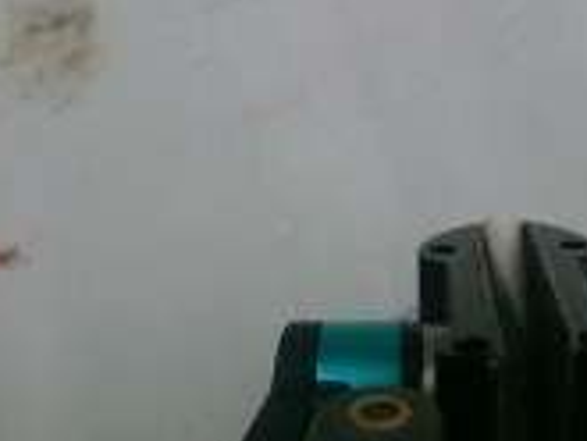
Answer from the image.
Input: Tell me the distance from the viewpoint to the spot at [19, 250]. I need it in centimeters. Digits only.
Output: 15.9
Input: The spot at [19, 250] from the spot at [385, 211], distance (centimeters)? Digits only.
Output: 7.1
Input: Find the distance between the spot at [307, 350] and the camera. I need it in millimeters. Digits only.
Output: 91
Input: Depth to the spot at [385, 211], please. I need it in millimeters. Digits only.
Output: 149
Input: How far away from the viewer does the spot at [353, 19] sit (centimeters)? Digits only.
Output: 17.3
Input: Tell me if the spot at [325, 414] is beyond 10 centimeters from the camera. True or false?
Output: false
